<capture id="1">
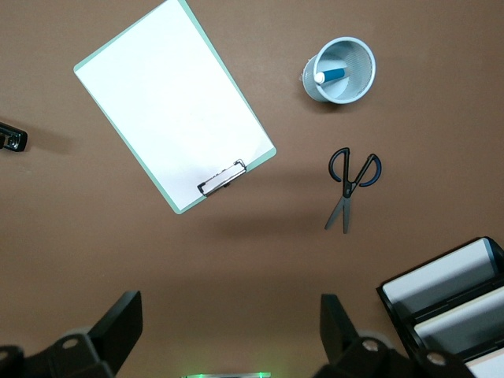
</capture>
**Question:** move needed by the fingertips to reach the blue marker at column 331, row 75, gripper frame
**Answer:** 5.2 inches to the right / 7.9 inches up / 12.9 inches forward

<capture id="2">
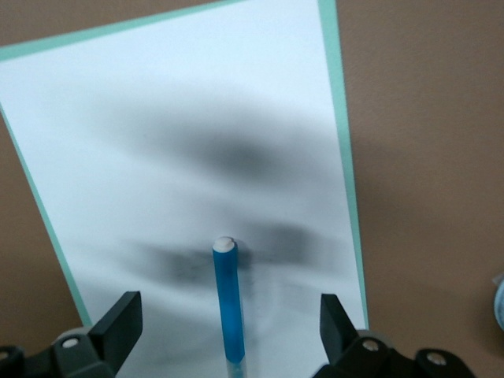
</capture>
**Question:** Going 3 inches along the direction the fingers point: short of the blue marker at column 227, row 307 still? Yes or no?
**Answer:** no

